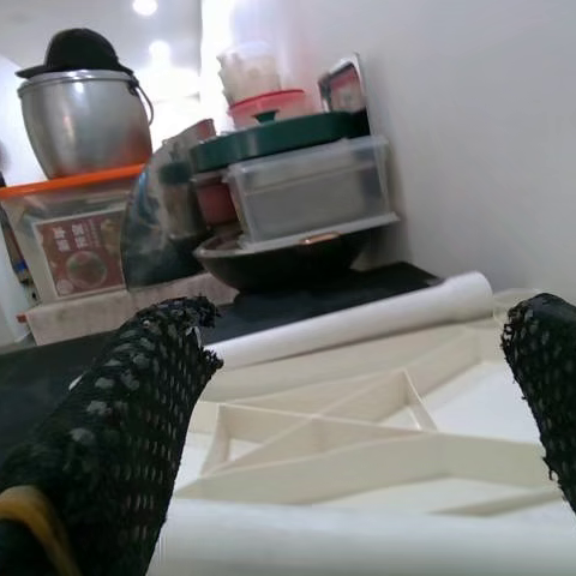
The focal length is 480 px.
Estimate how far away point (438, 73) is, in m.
0.606
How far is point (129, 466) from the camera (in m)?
0.065
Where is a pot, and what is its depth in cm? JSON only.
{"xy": [87, 125], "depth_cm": 108.8}
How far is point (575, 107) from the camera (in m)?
0.412
